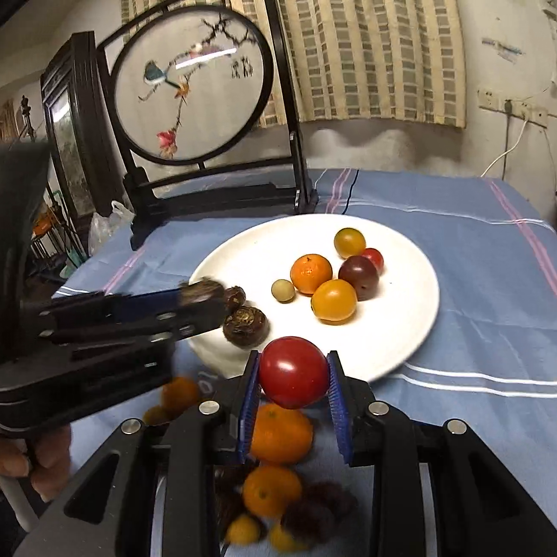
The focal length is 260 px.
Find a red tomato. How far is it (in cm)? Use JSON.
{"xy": [293, 371], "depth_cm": 10.3}
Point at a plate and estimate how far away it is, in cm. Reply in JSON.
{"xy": [405, 326], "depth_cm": 21.6}
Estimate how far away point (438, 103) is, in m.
0.606
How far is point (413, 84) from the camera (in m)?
0.566
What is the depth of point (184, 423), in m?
0.067
